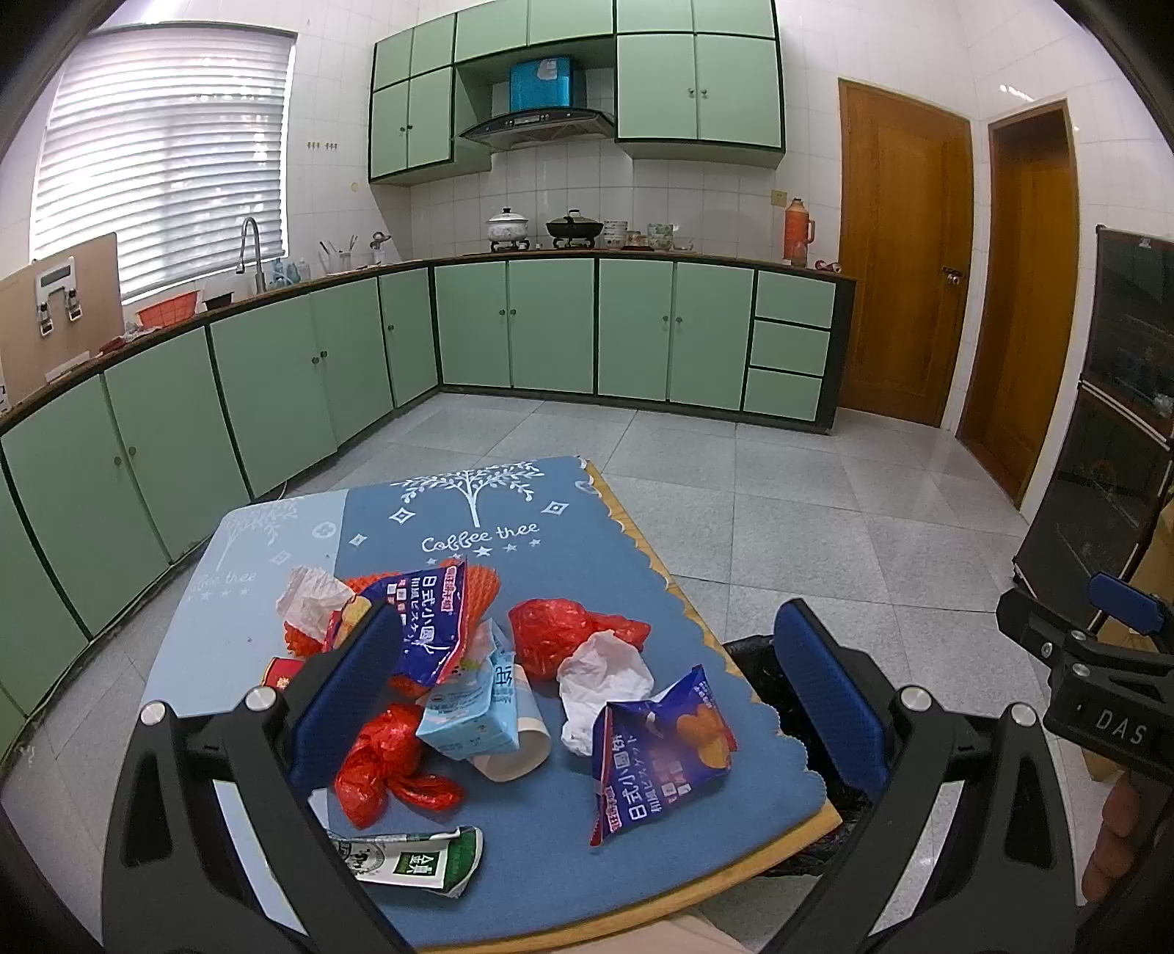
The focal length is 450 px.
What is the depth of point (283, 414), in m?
1.429
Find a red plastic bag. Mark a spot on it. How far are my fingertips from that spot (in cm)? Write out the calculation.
Where the fingertips would meet: at (590, 599), depth: about 13.1 cm
Red plastic bag: at (566, 632), depth: about 31.1 cm
Ahead = object depth - fingertip depth = 31.1 - 13.1 = 18.0 cm
Right of the fingertips: about -1.8 cm
Down from the fingertips: about 7.3 cm
Straight-line distance = sqrt(ahead^2 + right^2 + down^2) = sqrt(18.0^2 + (-1.8)^2 + 7.3^2) = 19.5 cm
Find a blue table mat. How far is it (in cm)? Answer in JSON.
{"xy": [514, 536], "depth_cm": 48.7}
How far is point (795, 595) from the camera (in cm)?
109.0
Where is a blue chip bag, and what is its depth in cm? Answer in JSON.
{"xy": [661, 756], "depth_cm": 24.3}
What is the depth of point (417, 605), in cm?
28.1
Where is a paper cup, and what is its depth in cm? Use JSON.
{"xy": [514, 756], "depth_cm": 23.8}
